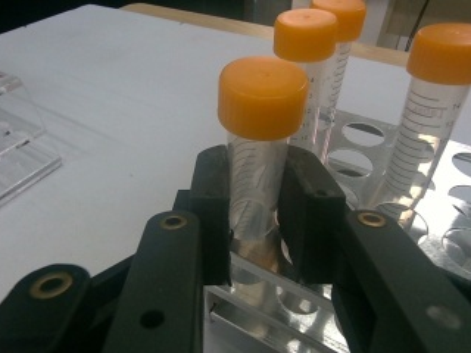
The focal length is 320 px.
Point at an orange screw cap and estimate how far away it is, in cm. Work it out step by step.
Position in the image: (305, 25)
Edges: (274, 35), (334, 35)
Apparent size = 334 − 274 = 60 px
Physical size ≈ 1.9 cm
Depth = focal length × physical size / apparent size = 320 × 1.9 / 60 = 10.1 cm
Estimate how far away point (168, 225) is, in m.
0.071
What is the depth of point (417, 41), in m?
0.092
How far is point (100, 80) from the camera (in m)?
0.348
